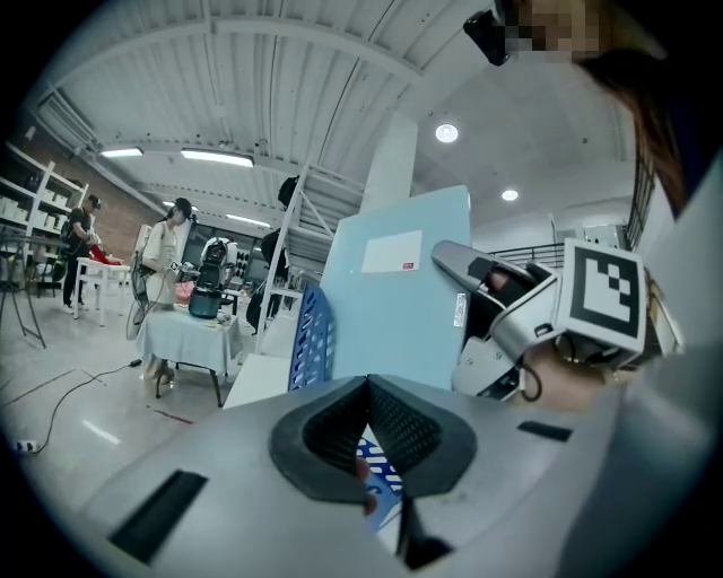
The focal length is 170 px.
By what amount is pixel (295, 152) deeper than pixel (452, 246)? Round it.

About 180 cm.

Say which is nearer to the lens: pixel (229, 186) or pixel (305, 324).

Pixel (305, 324), by the look of it.

What depth does the camera see pixel (489, 151) at? Round it.

347 cm, roughly.

Which of the two, pixel (436, 245) or pixel (481, 394), is further from the camera?

The farther one is pixel (436, 245).

Give the 3D distance separating pixel (452, 246) and pixel (305, 324). Round it.

It comes to 24 cm.

distance from pixel (229, 186) to pixel (481, 394)? Round it.

About 484 cm.

